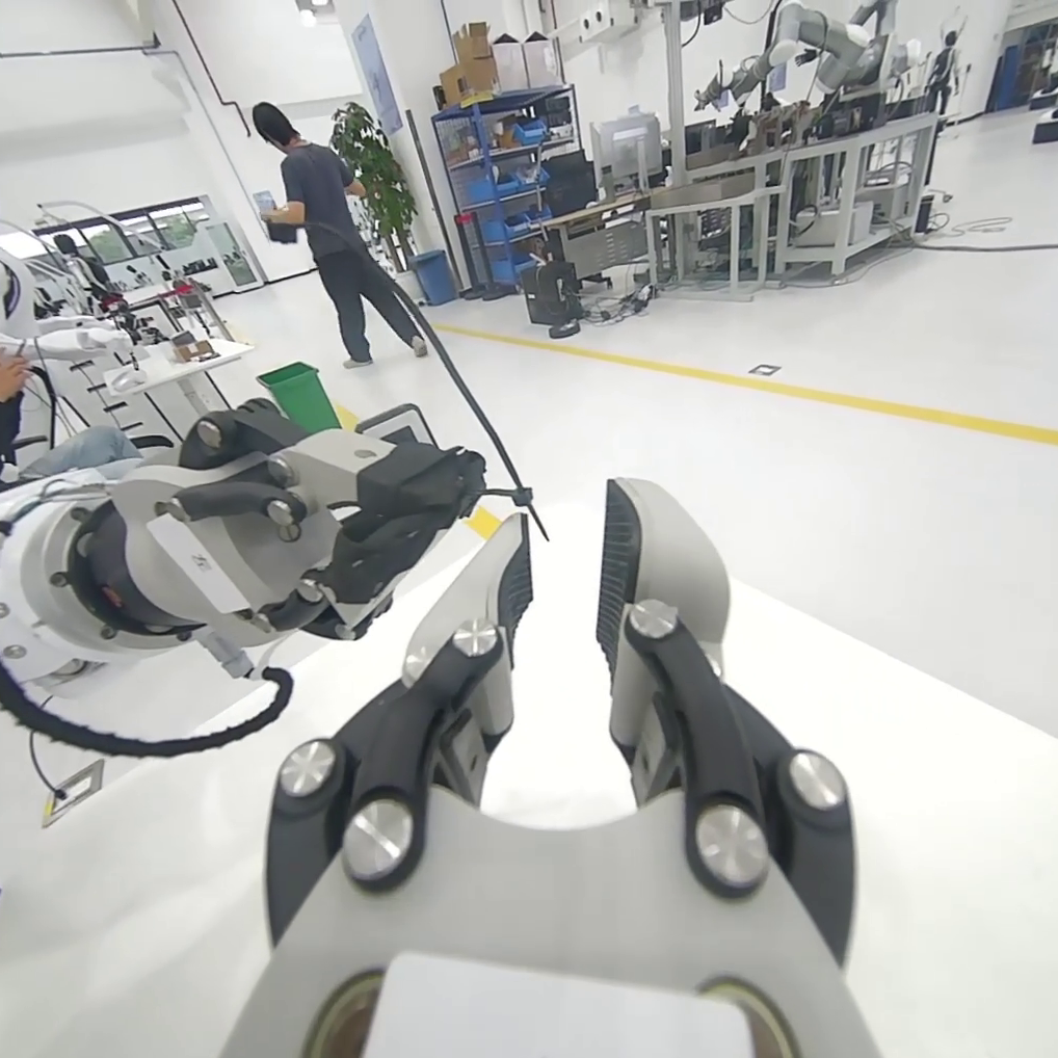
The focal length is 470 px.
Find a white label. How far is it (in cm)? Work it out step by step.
Location: (456, 1027)
Endpoints: (372, 1025), (746, 1025)
Apparent span = 746 - 372 = 374 px
Actual span ≈ 3.5 cm
Depth = focal length × actual span / apparent span = 470 × 3.5 / 374 = 4.4 cm
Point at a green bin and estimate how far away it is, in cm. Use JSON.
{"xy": [294, 387], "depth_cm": 226.8}
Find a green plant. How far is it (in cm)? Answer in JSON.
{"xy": [359, 138], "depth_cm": 437.8}
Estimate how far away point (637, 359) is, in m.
2.836
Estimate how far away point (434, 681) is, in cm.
8.0
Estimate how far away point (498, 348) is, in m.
3.556
